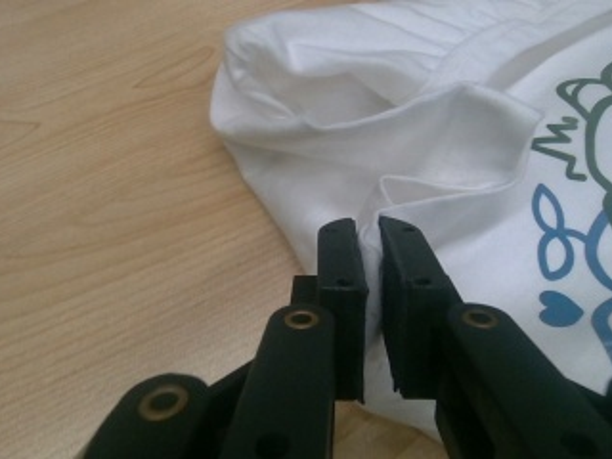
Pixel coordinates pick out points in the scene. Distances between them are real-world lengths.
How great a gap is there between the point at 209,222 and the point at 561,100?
141 millimetres

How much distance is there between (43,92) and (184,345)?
0.122 metres

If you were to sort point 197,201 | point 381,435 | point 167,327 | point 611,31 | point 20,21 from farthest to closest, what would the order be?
1. point 20,21
2. point 611,31
3. point 197,201
4. point 167,327
5. point 381,435

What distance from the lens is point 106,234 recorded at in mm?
138

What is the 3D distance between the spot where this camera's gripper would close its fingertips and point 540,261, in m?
0.052

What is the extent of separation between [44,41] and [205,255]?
130 mm

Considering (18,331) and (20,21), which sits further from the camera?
(20,21)

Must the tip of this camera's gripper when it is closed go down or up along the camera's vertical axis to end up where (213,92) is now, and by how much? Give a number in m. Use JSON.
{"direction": "up", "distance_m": 0.060}

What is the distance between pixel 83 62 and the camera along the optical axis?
17.7 cm

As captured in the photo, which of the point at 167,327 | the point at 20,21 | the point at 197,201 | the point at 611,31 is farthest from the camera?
the point at 20,21

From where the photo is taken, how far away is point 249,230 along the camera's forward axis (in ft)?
0.453

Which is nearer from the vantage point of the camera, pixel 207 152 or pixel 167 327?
pixel 167 327

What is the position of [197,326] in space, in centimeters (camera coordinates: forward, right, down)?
(12.4, -3.2, 2.8)

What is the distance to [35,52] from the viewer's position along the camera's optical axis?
180 millimetres

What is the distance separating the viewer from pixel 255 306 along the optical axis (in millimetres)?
126

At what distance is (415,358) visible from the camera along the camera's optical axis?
77 mm

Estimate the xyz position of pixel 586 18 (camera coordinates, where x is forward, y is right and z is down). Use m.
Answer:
(0.176, 0.123, -0.093)

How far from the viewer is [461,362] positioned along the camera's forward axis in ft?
0.206

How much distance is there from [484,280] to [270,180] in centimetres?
7.1

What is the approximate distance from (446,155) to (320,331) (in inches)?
3.40

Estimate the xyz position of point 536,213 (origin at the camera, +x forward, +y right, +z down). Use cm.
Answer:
(12.3, 7.0, -0.5)

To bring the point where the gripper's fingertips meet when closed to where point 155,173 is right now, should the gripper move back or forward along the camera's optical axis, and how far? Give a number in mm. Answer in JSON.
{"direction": "forward", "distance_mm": 36}

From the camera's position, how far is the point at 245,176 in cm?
14.5

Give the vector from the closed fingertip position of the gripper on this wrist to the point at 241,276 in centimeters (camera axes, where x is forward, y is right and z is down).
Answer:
(1.7, -3.4, 0.7)

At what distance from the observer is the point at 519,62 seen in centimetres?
16.2

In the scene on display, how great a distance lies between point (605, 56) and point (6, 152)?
0.779ft

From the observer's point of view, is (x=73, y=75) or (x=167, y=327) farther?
(x=73, y=75)
